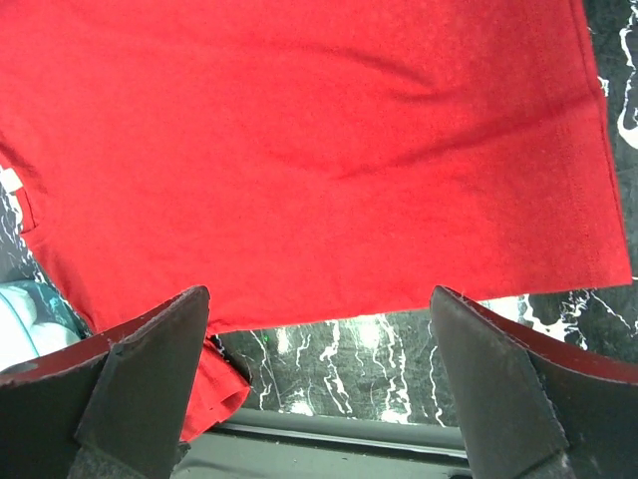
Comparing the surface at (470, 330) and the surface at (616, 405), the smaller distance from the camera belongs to the surface at (616, 405).
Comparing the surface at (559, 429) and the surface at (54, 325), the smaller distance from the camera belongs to the surface at (559, 429).
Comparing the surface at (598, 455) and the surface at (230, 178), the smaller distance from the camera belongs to the surface at (598, 455).
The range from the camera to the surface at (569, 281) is 285 mm.
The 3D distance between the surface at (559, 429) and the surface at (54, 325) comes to 647 mm.
